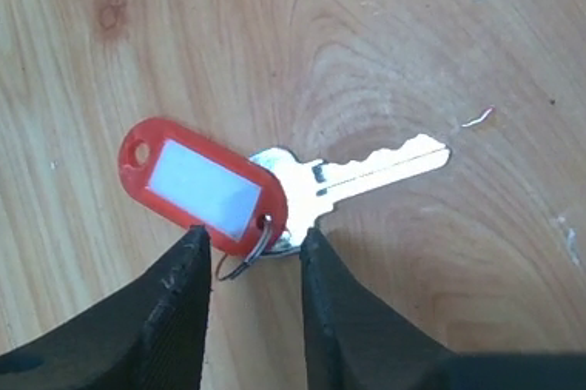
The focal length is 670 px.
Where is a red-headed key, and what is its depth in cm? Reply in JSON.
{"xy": [193, 179], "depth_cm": 16.2}
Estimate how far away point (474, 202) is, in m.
0.141
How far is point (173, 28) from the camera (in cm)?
16.9
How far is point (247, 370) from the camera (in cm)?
15.8
